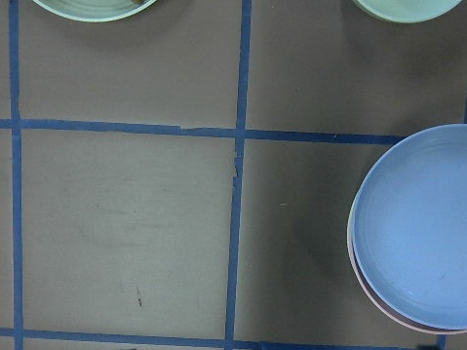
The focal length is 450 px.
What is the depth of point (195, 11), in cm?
47.1
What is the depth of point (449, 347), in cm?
52.1
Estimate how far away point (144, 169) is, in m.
0.49
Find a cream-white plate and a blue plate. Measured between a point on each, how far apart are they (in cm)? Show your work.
Cream-white plate: pixel (81, 4), depth ≈ 46.2 cm
Blue plate: pixel (448, 225), depth ≈ 49.0 cm
Gap across the image ≈ 45.1 cm
Depth gap = 49.0 - 46.2 = 2.8 cm
Distance = √(gap across the image² + depth gap²) = √(45.1² + 2.8²) = 45.2 cm
